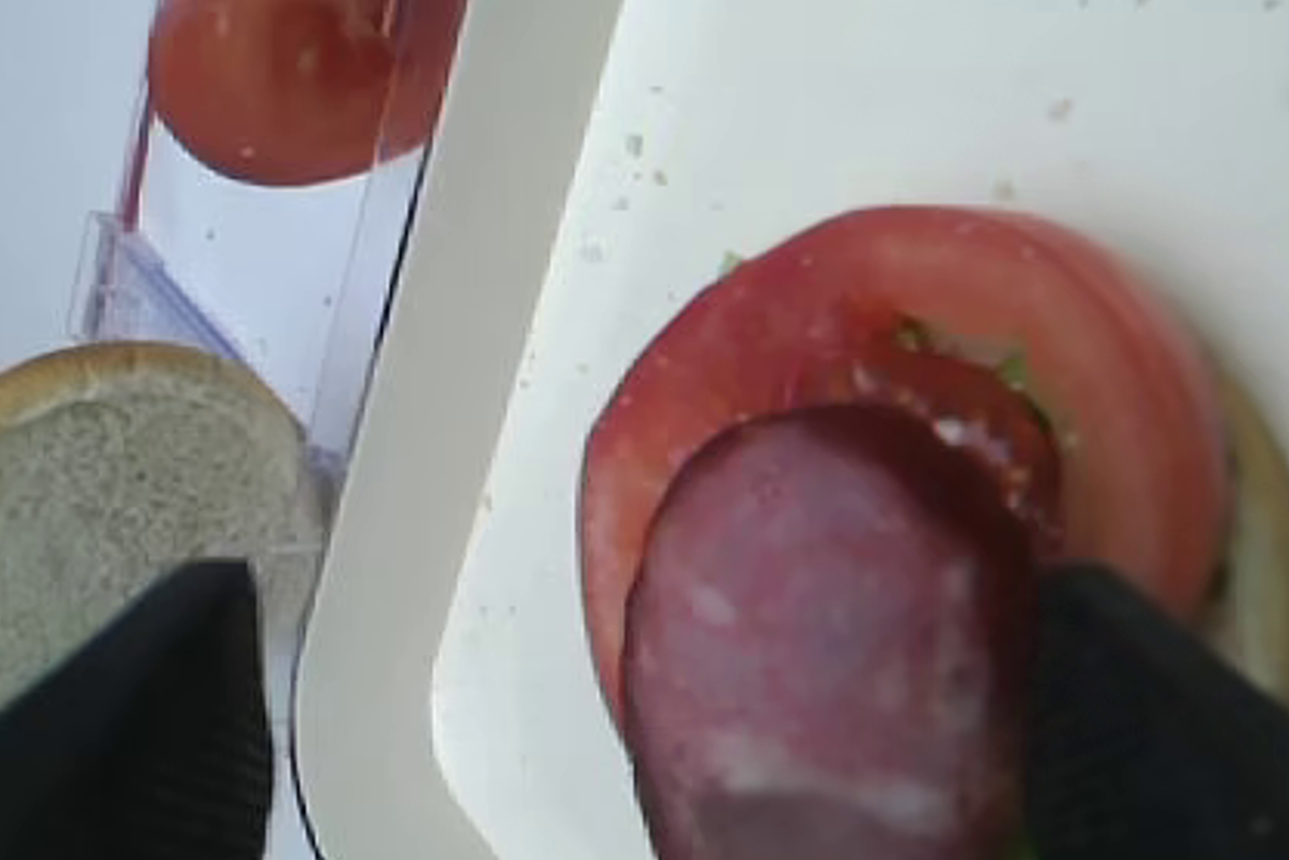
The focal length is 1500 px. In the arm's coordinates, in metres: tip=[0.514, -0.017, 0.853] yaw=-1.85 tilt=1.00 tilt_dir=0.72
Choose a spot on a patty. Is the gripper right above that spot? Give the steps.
Patty: at (829, 694)
Where the gripper would land: (935, 642)
Gap right in the picture ≈ -0.011 m
Gap up in the picture ≈ -0.006 m
Picture right, in the arm's axes = (cos(yaw), sin(yaw)) = (cos(-1.85), sin(-1.85)) = (-0.276, -0.961)
Picture up, in the arm's axes = (-sin(yaw), cos(yaw)) = (0.961, -0.276)
Move = gap right × picture right + gap up × picture up = -0.011 × (-0.276, -0.961) + (-0.006) × (0.961, -0.276) = (-0.003, 0.012) m
New position = tip + move = (0.514, -0.017) + (-0.003, 0.012) = (0.511, -0.005) m
Distance to move = √((-0.003)² + 0.012²) = 0.012 m
Lined up (within 0.02 m)? 0.012 < 0.02, so yes
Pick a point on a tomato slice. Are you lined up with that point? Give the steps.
Tomato slice: at (1015, 369)
Where the gripper would land: (935, 642)
Gap right in the picture ≈ -0.005 m (as if seen from straight overhead; perspective puts the point's pixel right of the landing spot)
Gap up in the picture ≈ 0.026 m
Picture right, in the arm's axes = (cos(yaw), sin(yaw)) = (cos(-1.85), sin(-1.85)) = (-0.276, -0.961)
Picture up, in the arm's axes = (-sin(yaw), cos(yaw)) = (0.961, -0.276)
Move = gap right × picture right + gap up × picture up = -0.005 × (-0.276, -0.961) + 0.026 × (0.961, -0.276) = (0.026, -0.002) m
New position = tip + move = (0.514, -0.017) + (0.026, -0.002) = (0.540, -0.019) m
Distance to move = √(0.026² + (-0.002)²) = 0.026 m
Lined up (within 0.02 m)? 0.026 ≥ 0.02, so no
